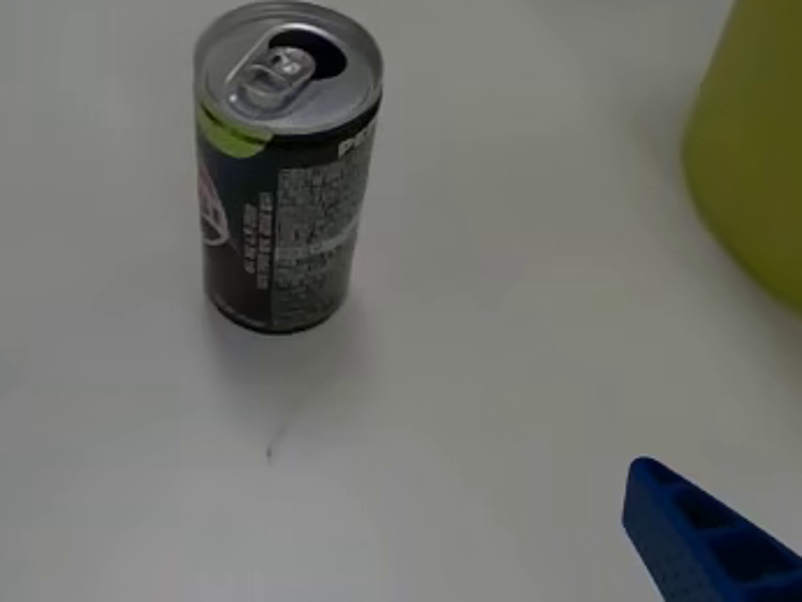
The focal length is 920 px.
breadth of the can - 5cm
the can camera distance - 24cm
